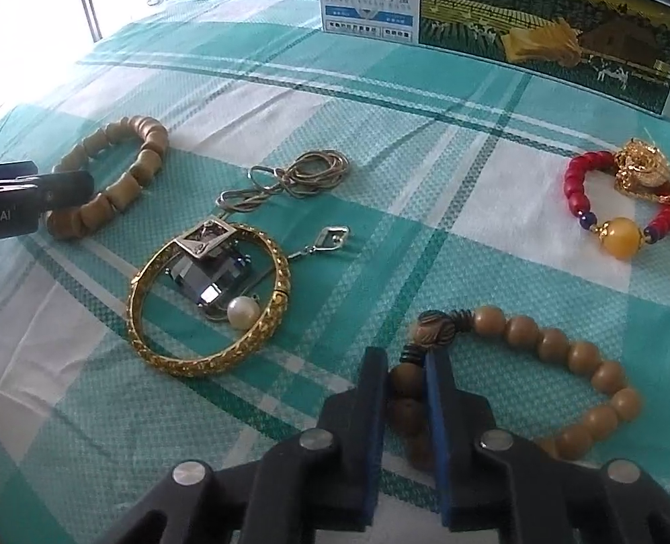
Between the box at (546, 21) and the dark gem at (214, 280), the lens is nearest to the dark gem.
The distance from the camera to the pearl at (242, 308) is 137 mm.
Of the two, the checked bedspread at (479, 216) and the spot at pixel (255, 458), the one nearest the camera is the spot at pixel (255, 458).
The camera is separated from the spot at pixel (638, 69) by 187 mm.
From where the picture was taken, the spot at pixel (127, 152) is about 219 mm away.
